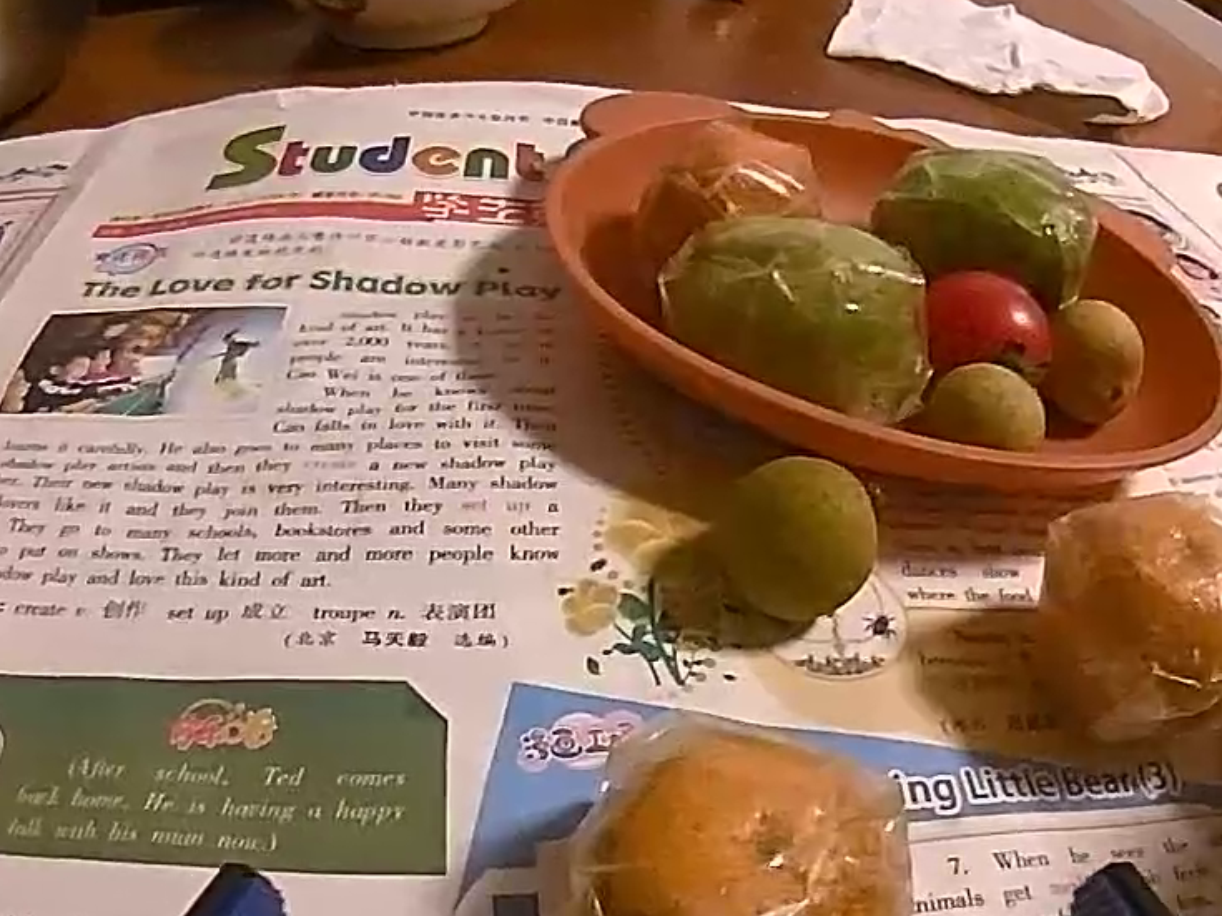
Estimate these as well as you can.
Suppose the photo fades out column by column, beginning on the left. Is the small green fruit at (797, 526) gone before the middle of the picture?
no
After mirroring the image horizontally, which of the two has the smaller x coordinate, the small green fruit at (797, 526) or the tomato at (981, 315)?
the tomato
